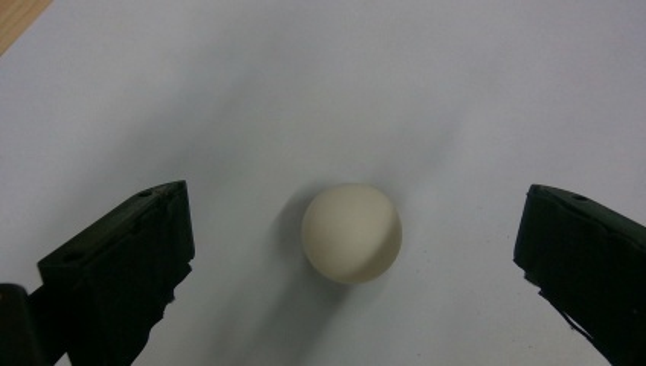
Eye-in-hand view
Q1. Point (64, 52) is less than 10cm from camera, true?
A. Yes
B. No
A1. B

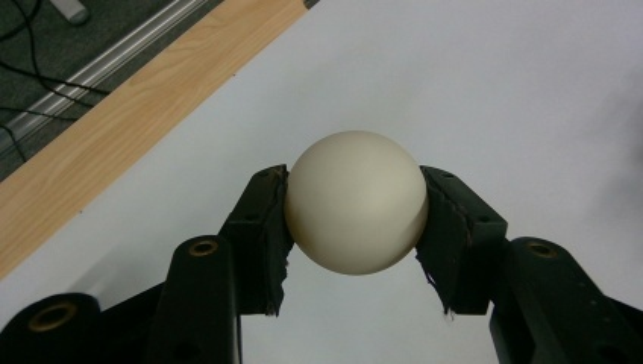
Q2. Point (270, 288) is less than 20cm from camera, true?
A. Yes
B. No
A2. A

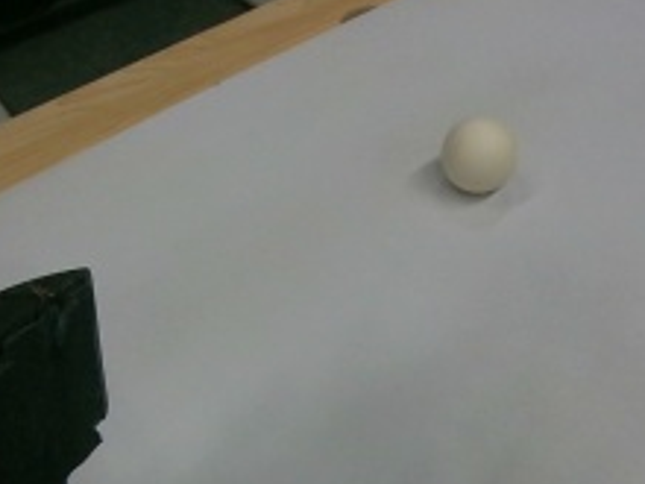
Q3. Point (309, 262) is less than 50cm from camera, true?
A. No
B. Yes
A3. B

